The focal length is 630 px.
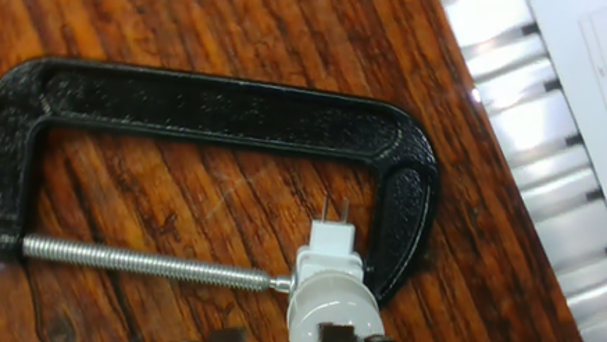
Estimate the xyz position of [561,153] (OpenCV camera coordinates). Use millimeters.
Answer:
(169, -11, 414)

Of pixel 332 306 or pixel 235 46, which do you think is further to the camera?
pixel 235 46

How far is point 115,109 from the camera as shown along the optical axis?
397 mm

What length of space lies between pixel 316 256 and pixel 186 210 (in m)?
0.092

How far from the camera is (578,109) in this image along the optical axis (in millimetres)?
410

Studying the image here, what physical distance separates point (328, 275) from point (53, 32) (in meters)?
0.237

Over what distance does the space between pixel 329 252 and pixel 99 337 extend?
0.166 meters

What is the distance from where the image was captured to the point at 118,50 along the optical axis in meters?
0.406

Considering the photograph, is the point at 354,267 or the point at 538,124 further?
the point at 538,124

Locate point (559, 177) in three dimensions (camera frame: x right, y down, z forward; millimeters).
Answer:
(168, 4, 416)

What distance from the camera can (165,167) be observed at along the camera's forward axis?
412mm

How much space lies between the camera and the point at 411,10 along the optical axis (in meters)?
0.405

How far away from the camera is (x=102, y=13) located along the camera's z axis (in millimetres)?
404

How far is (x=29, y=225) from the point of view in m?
0.403

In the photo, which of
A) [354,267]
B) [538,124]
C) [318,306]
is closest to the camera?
[318,306]

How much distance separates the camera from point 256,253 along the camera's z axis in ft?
1.370

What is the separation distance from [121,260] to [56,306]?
64mm

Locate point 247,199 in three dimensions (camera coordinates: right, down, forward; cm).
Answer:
(-3.7, 1.9, 41.5)

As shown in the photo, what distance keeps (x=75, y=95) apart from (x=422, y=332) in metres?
0.274

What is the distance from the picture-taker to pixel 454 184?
16.31 inches

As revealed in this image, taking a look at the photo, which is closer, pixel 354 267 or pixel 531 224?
pixel 354 267

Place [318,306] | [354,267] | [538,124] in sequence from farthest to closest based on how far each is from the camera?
[538,124]
[354,267]
[318,306]

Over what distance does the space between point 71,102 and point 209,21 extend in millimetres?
101
